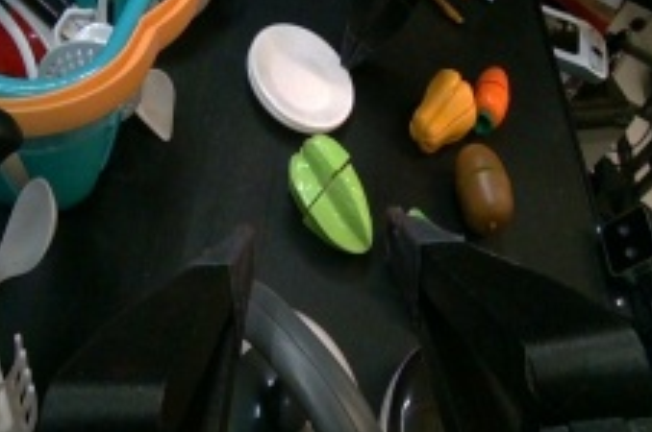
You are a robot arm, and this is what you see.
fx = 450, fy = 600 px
- grip width for the brown potato @ x=483, y=180: 4.4 cm.
- the plate @ x=295, y=73 depth value: 42.5 cm.
